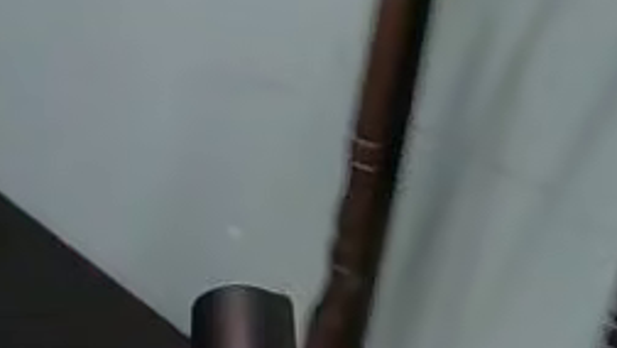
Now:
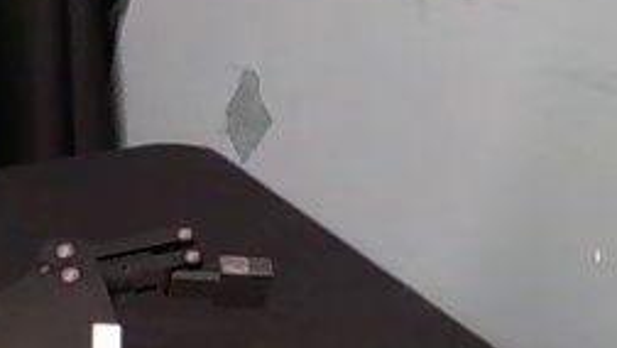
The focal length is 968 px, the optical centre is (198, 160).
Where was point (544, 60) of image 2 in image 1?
[195, 64]
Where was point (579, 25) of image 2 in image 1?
[220, 37]
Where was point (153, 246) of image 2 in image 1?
out of view
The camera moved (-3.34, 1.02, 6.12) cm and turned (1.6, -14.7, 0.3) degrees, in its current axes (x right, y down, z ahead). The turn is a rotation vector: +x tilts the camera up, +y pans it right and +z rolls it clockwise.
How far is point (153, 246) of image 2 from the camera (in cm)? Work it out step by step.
Match in image 1: out of view, so can't triangulate
Depth by eye ≈ 32.5 cm
